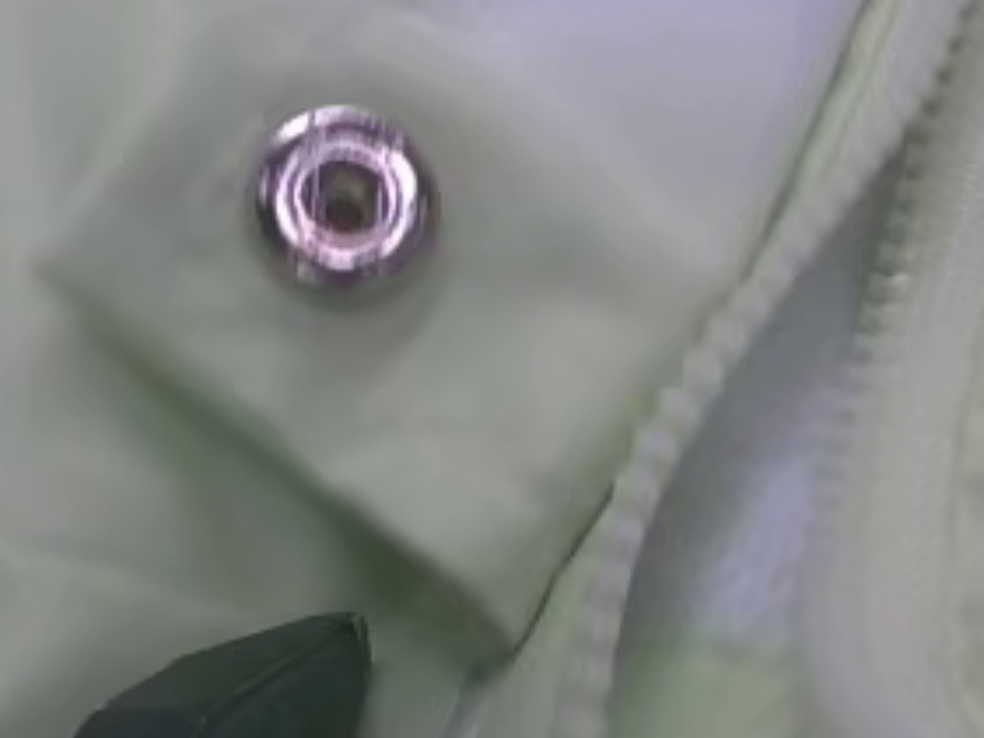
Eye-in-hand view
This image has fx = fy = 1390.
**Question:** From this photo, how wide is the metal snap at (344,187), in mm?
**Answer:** 11

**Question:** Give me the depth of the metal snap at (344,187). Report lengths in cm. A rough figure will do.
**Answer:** 9

